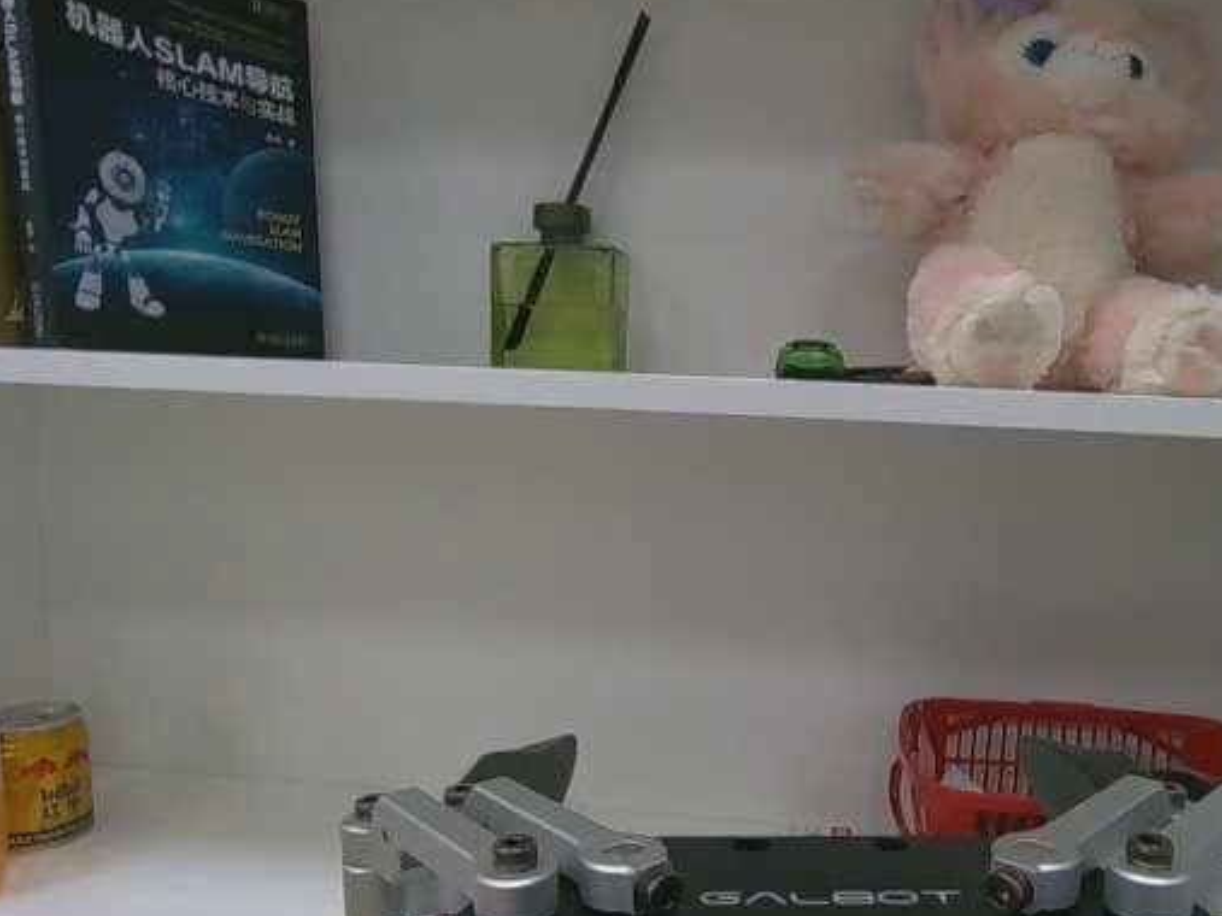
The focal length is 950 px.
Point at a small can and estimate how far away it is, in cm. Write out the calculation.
Pixel: (42, 738)
Edge pixels: (41, 705), (54, 842)
Apparent span = sqrt((54 - 41)^2 + (842 - 705)^2) = 138 px
Actual span: about 9.5 cm
Distance from the camera = focal length * actual span / apparent span = 950 * 9.5 / 138 = 65.4 cm
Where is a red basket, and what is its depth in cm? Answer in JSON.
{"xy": [974, 738], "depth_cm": 68.8}
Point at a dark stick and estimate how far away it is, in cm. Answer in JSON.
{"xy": [642, 22], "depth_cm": 62.4}
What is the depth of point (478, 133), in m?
0.663
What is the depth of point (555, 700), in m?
0.725
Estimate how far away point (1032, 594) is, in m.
0.678
